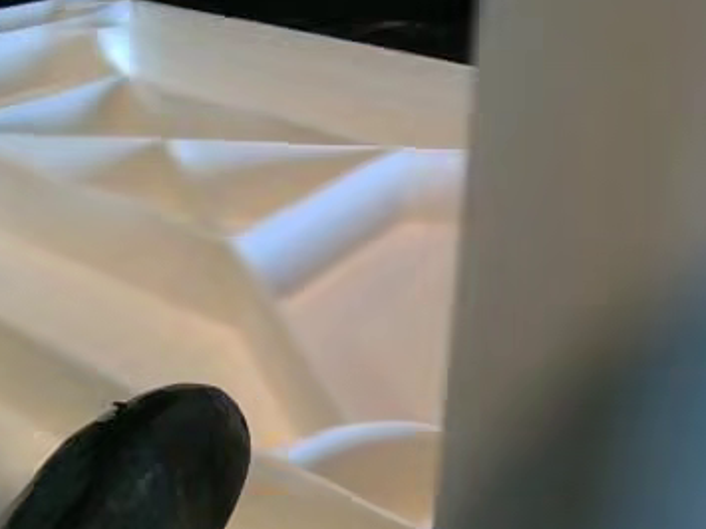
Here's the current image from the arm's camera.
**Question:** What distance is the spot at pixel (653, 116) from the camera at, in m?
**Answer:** Roughly 0.053m

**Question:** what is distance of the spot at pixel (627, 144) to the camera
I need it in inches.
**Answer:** Roughly 2.1in

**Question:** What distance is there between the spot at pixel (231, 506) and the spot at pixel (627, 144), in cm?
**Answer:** Roughly 6.8cm

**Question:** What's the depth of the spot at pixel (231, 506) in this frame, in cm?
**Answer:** Roughly 9.8cm

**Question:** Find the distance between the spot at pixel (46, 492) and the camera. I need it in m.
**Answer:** Roughly 0.071m

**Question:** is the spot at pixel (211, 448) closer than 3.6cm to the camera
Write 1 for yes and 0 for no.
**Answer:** 0

